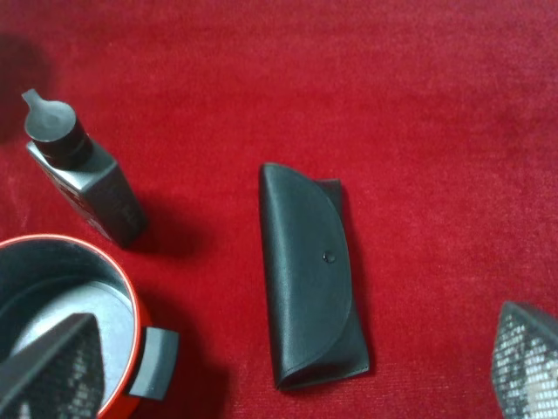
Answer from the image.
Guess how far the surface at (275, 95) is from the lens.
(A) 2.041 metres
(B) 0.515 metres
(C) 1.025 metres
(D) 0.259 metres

B

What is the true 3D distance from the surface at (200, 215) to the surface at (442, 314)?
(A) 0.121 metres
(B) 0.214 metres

B

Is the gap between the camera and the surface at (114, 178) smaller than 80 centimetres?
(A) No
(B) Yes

B

